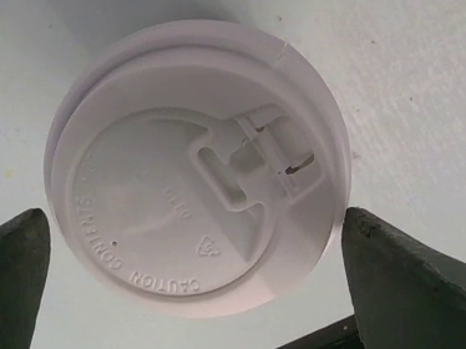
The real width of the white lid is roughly 8.6 centimeters.
